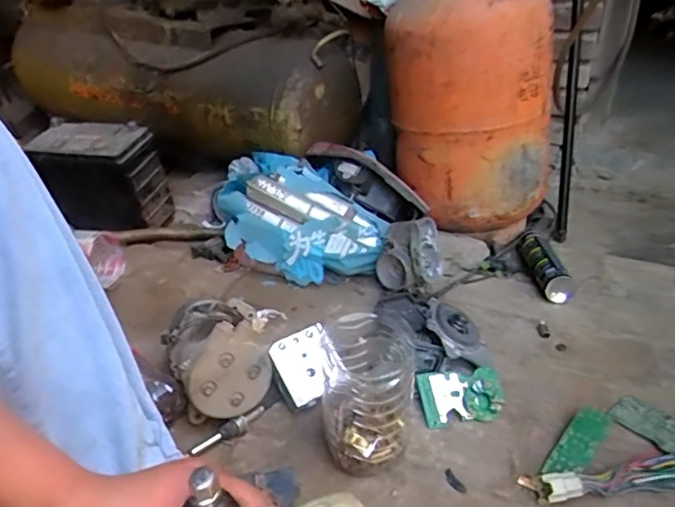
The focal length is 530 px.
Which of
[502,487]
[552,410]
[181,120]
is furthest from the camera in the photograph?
[181,120]

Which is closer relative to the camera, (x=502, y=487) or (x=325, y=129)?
(x=502, y=487)

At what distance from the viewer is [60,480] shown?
0.967ft

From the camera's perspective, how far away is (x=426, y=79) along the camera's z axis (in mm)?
936

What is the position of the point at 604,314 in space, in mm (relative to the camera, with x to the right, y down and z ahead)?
(419, 96, 837)

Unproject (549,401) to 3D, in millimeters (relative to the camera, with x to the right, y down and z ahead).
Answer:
(270, 187, 677)

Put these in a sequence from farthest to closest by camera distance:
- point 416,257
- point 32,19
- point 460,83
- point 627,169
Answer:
1. point 32,19
2. point 627,169
3. point 460,83
4. point 416,257

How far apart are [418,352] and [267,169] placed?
0.54m

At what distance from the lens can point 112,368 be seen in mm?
448

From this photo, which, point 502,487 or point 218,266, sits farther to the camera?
point 218,266

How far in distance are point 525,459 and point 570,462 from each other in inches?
1.89

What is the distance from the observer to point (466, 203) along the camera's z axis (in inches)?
39.14

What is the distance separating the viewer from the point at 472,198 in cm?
98.5

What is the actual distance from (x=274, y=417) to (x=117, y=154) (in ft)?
2.12

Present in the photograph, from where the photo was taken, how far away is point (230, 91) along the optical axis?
3.824 feet

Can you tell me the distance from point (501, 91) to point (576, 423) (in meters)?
0.55

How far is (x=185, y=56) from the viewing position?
1214 millimetres

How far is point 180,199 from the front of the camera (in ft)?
4.40

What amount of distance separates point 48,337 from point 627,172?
115.2 cm

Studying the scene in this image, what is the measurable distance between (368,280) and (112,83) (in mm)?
859

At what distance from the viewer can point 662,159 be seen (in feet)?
3.60

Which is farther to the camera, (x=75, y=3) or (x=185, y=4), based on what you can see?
(x=75, y=3)

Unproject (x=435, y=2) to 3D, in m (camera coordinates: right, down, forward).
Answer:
(0.174, -0.441, 0.939)
